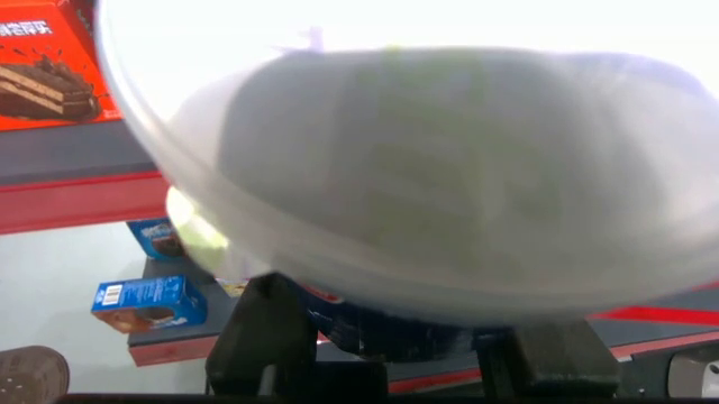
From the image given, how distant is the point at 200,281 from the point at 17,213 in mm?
332

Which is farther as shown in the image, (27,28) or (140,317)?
(140,317)

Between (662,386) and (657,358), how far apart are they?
0.024 m

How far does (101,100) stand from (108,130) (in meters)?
0.023

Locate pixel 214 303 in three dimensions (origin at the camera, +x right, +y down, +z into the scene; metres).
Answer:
(-0.225, 0.150, 0.567)

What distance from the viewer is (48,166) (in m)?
0.270

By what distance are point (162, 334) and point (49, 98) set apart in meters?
0.382

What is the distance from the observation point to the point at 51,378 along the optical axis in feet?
0.774

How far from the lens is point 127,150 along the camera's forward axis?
278mm

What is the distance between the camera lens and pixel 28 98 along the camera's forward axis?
0.273 metres

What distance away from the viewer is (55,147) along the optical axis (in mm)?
280

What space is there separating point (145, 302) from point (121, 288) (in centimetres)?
4.3

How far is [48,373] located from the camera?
9.30 inches

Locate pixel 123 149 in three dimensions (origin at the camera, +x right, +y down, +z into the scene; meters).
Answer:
(-0.180, -0.044, 0.278)

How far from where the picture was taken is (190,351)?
21.63 inches

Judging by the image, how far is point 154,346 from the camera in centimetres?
53.6

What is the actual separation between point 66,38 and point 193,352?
455mm

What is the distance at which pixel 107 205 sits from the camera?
275 millimetres

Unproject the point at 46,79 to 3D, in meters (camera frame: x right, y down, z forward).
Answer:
(-0.227, -0.093, 0.264)
